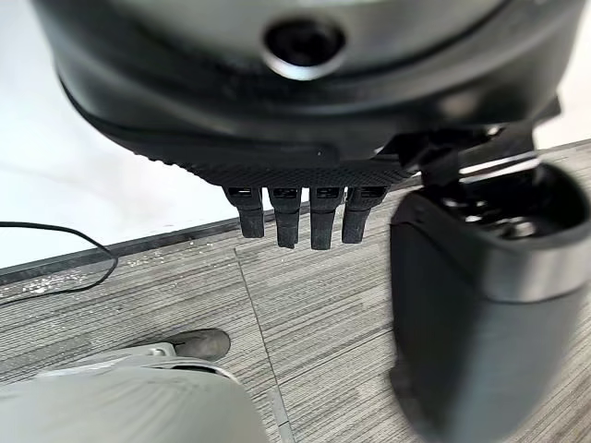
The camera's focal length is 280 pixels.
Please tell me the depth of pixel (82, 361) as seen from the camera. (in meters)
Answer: 0.478
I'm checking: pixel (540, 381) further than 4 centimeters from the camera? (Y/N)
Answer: Y
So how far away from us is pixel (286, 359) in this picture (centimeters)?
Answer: 59.3
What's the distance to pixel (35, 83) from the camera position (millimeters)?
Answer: 264
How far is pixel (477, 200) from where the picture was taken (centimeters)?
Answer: 6.9
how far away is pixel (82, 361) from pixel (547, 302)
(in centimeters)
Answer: 63.8
